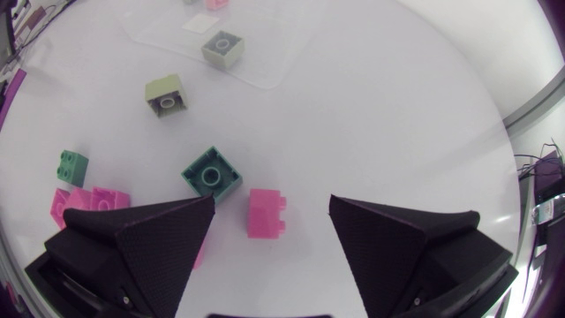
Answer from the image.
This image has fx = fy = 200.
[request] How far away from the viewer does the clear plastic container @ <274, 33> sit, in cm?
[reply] 22.1cm
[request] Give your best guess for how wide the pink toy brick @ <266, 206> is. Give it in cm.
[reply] 1.9cm
